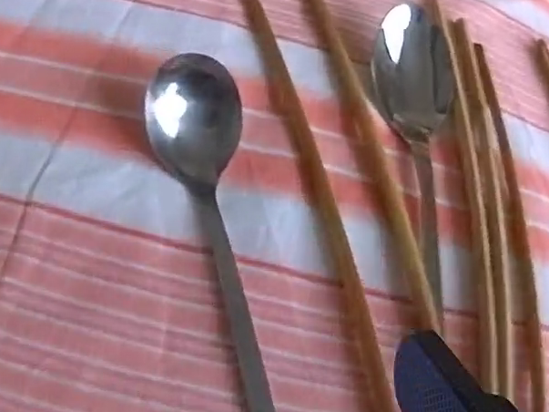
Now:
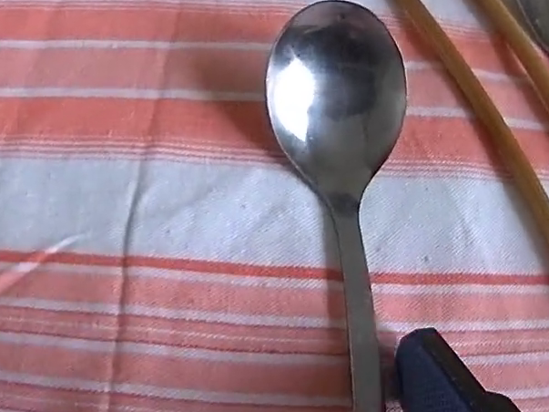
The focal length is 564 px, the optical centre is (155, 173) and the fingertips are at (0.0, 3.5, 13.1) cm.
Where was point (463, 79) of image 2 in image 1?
[301, 132]
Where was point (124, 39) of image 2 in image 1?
[64, 63]
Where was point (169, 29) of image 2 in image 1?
[97, 61]
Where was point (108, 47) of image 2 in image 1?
[51, 66]
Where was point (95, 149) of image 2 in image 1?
[26, 131]
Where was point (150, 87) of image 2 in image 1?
[72, 99]
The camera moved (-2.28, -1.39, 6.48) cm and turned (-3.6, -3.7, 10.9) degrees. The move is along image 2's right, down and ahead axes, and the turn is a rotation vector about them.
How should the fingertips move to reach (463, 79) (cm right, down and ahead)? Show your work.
Same point in image 1: (301, 132)
Lens distortion: too large to triangulate
Estimated depth: about 14.0 cm
Right of the camera: about 8.7 cm
Down from the camera: about -2.6 cm
From the fingertips = (right, down, depth) - fingertips = (8.7, -2.6, 14.0) - (0.0, 3.5, 13.1) = (8.7, -6.1, 0.9) cm
If I closed now, would that point be between the fingertips? no
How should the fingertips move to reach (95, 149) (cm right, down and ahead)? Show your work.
Same point in image 1: (26, 131)
Lens distortion: too large to triangulate
Estimated depth: about 13.7 cm
Right of the camera = (x - centre x) * depth / focal length = (95 - 155) * 13.7 / 564 = -1.5 cm
Down from the camera = (y - centre y) * depth / focal length = (149 - 173) * 13.7 / 564 = -0.6 cm
From the fingertips = (right, down, depth) - fingertips = (-1.5, -0.6, 13.7) - (0.0, 3.5, 13.1) = (-1.5, -4.1, 0.6) cm
If I closed now, would that point be between the fingertips? no
